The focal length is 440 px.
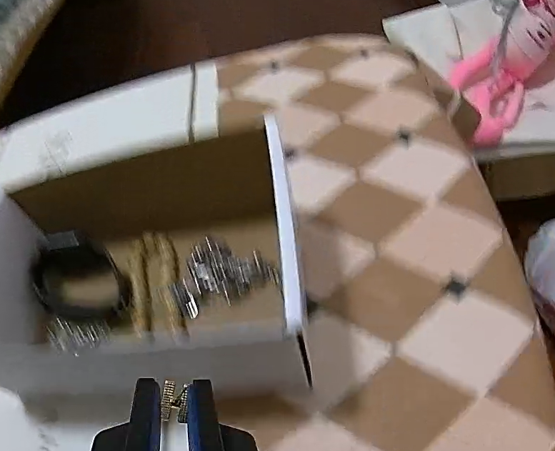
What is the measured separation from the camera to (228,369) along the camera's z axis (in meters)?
0.18

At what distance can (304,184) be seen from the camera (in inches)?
11.48

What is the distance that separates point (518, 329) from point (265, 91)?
0.27m

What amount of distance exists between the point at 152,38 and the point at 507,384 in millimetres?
1640

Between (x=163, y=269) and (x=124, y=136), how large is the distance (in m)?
0.16

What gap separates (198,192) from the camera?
263mm

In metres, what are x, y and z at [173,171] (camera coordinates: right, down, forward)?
(-0.059, -0.031, 0.249)

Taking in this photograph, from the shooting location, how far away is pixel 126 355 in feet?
0.54

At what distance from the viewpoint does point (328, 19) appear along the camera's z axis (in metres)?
1.36

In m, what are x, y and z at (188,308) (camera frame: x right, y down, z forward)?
(-0.050, 0.047, 0.245)

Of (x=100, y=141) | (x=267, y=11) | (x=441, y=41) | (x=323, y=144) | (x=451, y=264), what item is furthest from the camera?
(x=267, y=11)

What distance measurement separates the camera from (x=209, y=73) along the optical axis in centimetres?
40.4

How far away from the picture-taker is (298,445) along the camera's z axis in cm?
19.1

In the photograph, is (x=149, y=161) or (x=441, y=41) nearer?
(x=149, y=161)

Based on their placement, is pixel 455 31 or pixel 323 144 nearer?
pixel 323 144

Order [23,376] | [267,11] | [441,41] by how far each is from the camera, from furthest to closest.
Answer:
1. [267,11]
2. [441,41]
3. [23,376]

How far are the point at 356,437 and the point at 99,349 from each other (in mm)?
125

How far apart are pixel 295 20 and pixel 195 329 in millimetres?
1383

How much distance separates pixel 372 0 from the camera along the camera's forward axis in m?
1.41

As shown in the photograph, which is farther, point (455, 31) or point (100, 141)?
point (455, 31)

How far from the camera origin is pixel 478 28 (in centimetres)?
79.4

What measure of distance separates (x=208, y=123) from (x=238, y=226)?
11.9 centimetres

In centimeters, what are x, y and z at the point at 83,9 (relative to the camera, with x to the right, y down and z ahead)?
(-94.9, -118.7, 198.2)
